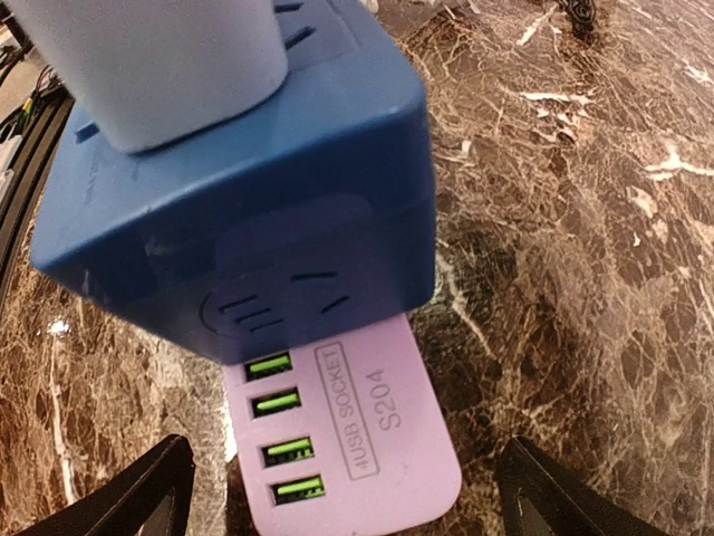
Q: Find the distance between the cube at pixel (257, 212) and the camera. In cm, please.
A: Approx. 4.5 cm.
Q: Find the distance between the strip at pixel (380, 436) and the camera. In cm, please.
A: Approx. 7.8 cm.
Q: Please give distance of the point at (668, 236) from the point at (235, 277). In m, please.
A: Approx. 0.161 m.
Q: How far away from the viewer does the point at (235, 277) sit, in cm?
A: Approx. 5.6 cm.
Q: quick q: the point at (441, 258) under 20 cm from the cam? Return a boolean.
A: True
